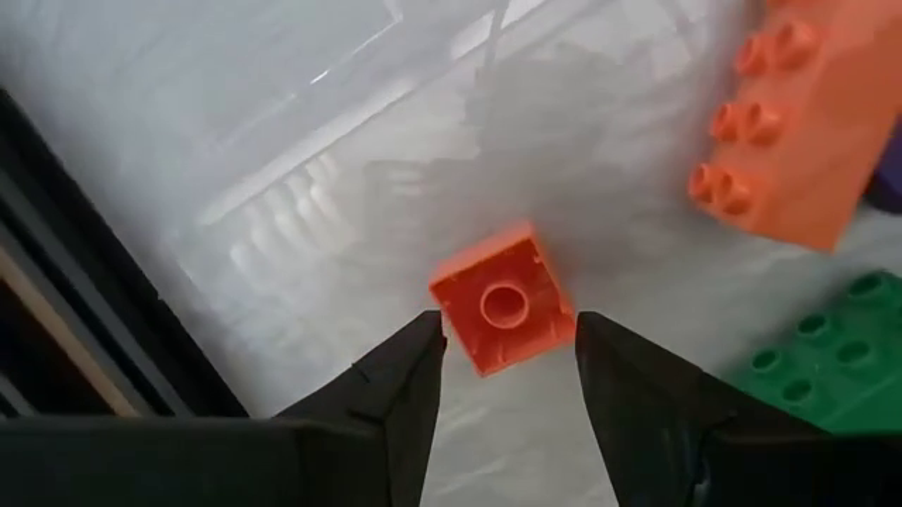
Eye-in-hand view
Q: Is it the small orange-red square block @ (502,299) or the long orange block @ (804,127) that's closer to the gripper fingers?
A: the small orange-red square block
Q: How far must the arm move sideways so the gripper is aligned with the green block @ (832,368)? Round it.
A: 9 cm right
